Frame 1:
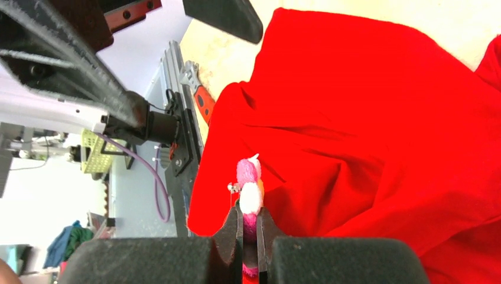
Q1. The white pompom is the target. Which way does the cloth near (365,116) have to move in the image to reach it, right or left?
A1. left

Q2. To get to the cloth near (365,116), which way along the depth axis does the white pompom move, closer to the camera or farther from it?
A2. farther

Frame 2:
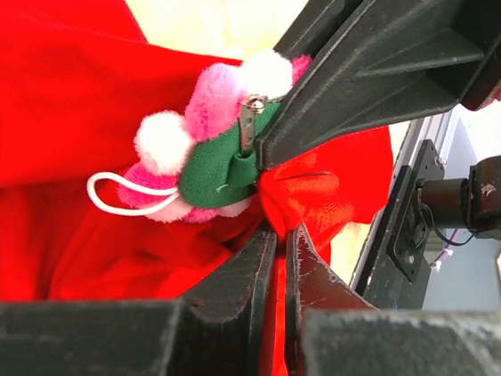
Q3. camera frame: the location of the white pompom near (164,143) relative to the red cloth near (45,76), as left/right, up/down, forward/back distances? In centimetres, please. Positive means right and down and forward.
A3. (8, 3, -7)

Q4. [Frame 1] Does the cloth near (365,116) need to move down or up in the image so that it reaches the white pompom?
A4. down

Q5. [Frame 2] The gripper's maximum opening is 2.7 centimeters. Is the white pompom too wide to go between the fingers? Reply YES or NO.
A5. NO.

